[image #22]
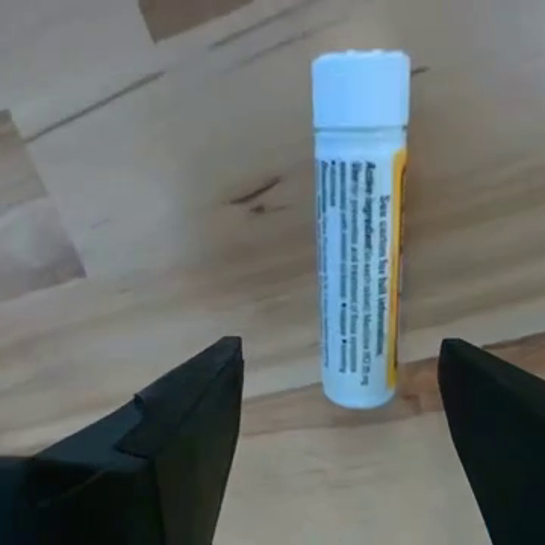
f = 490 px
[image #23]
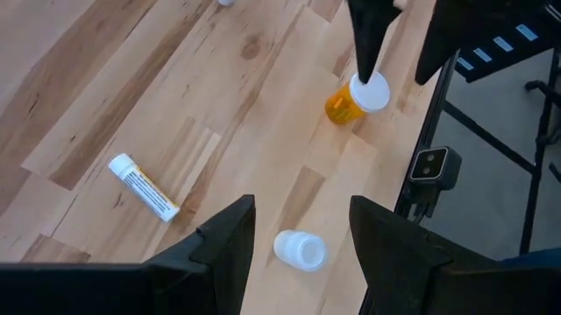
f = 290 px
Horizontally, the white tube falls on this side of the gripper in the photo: left
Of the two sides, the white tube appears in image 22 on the right.
